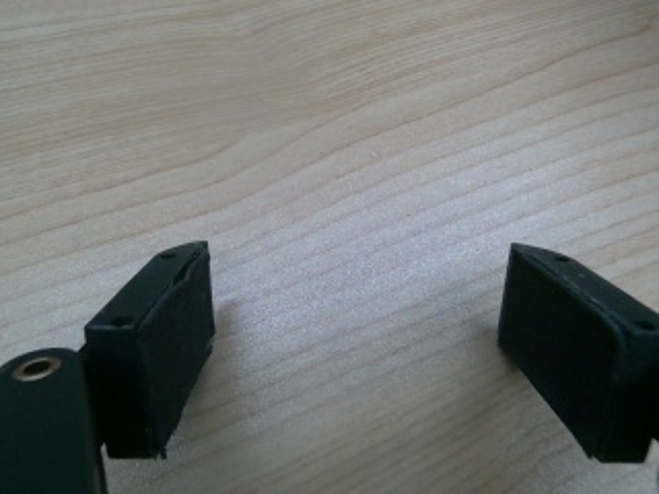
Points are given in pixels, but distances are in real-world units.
The distance of point (641, 190) from point (367, 309) is about 0.09 m.
Of point (641, 190) and point (163, 400), the camera is closer to point (163, 400).
Measured from the camera, the closer of point (227, 262) and point (295, 66) is point (227, 262).
